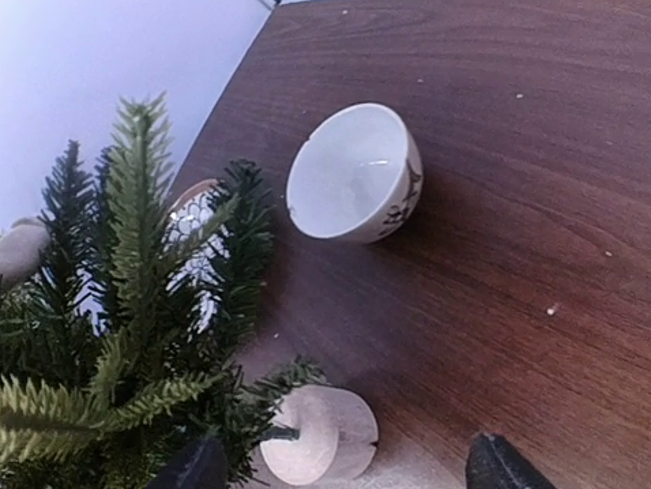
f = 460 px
Estimate the extra distance from the camera to pixel (309, 243) compared with pixel (433, 407).
a) 137 millimetres
b) 72 millimetres
-> a)
does pixel (590, 333) exceed 100 millimetres in distance from the camera
a) Yes
b) No
-> a)
Which of the two, pixel (542, 275) or pixel (426, 82), is further from the camera?
a) pixel (426, 82)
b) pixel (542, 275)
-> a)
